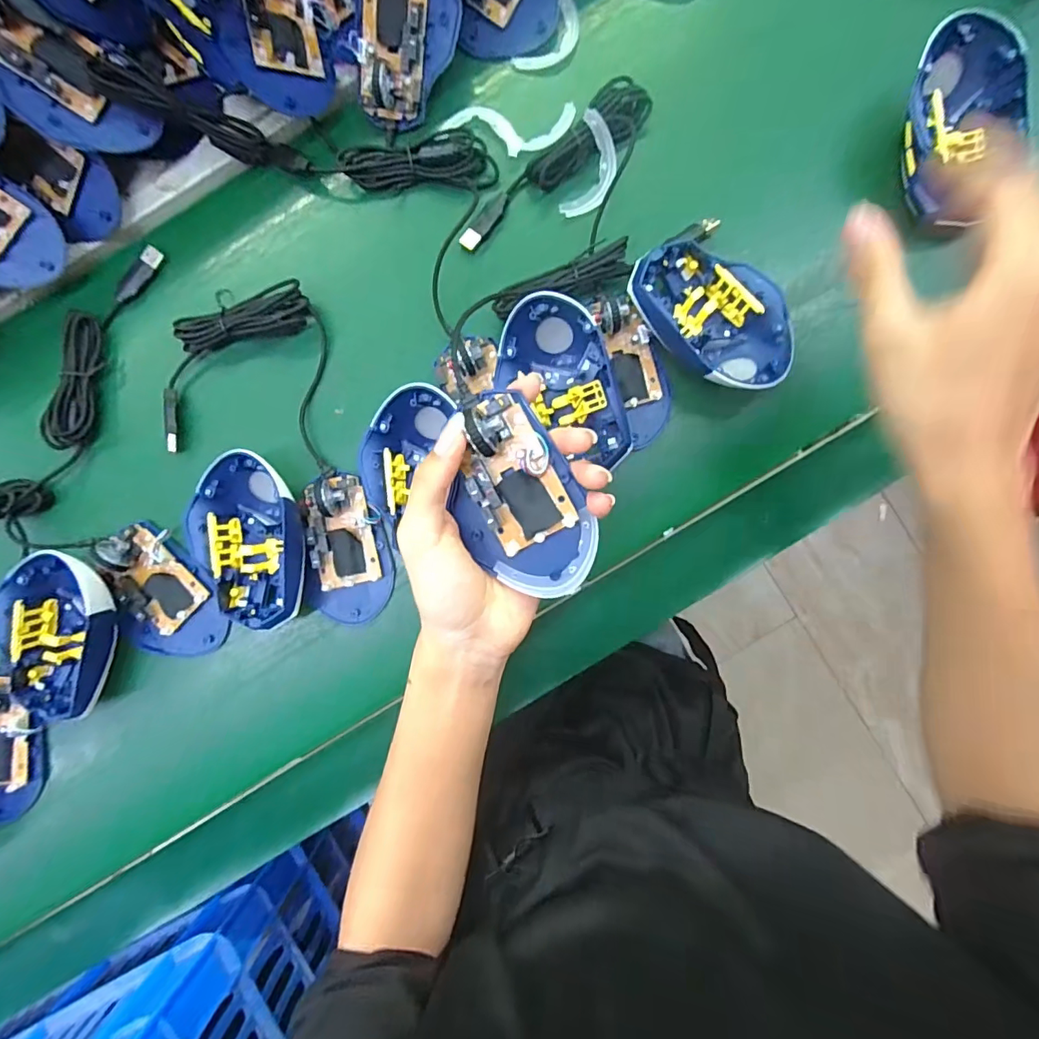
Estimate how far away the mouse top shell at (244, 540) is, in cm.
35.5
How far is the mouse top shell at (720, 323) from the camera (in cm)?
34.5
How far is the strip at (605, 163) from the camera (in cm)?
36.0
